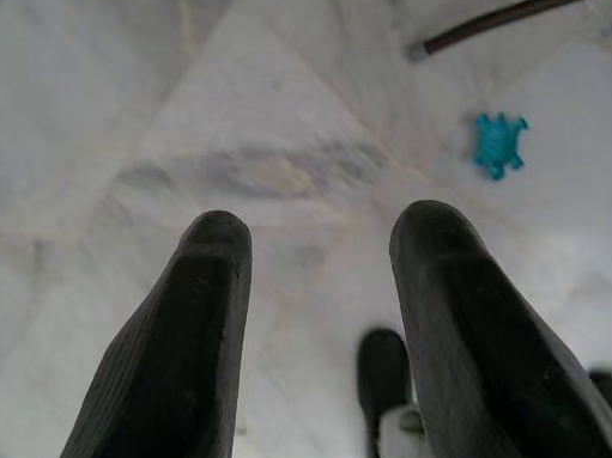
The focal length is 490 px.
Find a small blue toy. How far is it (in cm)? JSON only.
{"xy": [498, 135], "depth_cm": 64.5}
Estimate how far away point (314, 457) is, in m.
0.632
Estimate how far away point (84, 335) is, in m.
0.674
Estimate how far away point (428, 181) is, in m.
0.662
